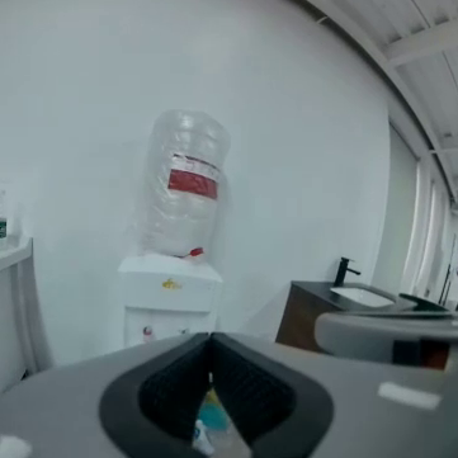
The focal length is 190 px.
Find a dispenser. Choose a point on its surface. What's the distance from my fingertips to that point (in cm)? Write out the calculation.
Where the fingertips would meet: pixel (215, 326), depth ≈ 11.0 cm
Dispenser: pixel (165, 302), depth ≈ 48.2 cm
Forward = object depth - fingertip depth = 48.2 - 11.0 = 37.2 cm
Right of the fingertips ≈ -10.5 cm
Down from the fingertips ≈ 11.5 cm
Total distance = √(forward² + right² + down²) = √(37.2² + (-10.5)² + 11.5²) = 40.3 cm
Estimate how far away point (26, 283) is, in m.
0.584
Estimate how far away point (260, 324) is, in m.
0.951
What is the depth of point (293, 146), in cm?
85.3
